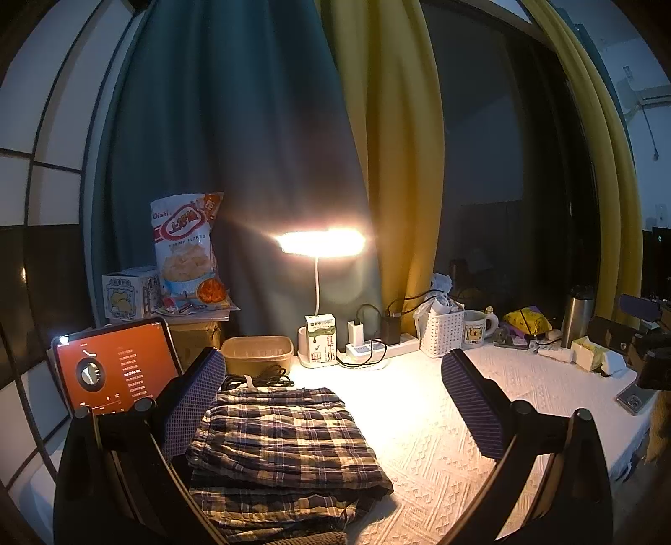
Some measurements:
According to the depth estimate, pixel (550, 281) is 33 in from the camera.
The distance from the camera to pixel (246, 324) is 25 in.
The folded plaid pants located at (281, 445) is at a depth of 11 in.
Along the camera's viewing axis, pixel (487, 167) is 35 in out.
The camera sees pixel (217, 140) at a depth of 20 in.
